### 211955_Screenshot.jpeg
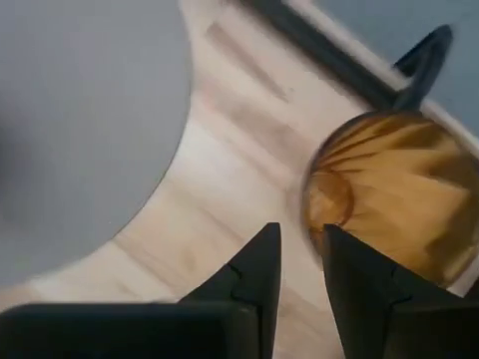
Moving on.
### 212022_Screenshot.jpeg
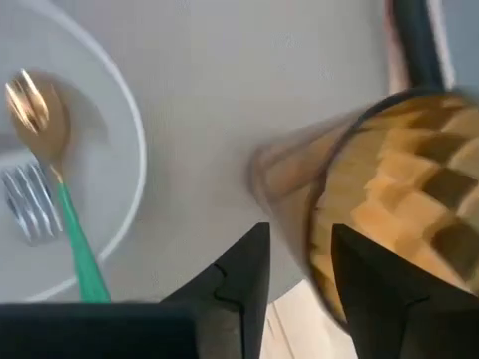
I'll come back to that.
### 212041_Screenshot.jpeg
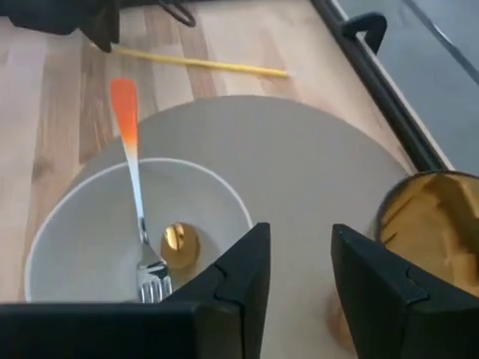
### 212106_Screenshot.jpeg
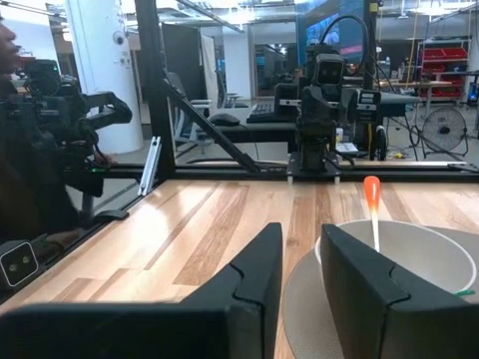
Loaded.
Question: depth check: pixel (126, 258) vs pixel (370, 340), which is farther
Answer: pixel (126, 258)

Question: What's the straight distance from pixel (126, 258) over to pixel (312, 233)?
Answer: roughly 27.6 cm

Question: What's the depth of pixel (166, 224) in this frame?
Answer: roughly 57.3 cm

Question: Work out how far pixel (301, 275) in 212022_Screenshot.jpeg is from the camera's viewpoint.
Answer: roughly 25.6 cm

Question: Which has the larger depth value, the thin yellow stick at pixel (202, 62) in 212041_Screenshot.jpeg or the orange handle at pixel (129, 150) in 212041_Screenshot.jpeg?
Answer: the thin yellow stick

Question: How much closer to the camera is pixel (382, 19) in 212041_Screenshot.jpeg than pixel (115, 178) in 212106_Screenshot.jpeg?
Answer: 39.7 cm

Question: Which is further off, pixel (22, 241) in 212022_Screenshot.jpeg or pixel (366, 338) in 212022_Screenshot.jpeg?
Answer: pixel (22, 241) in 212022_Screenshot.jpeg

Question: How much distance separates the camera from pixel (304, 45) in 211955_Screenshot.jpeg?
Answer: roughly 29.0 cm

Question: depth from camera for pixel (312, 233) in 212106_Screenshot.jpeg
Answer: roughly 50.7 cm

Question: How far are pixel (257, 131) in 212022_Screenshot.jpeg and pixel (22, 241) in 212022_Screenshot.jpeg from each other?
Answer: roughly 16.7 cm

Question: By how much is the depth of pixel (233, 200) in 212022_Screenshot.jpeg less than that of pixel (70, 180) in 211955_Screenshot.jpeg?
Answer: 5.7 cm

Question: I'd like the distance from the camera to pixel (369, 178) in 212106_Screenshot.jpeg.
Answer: roughly 41.1 cm

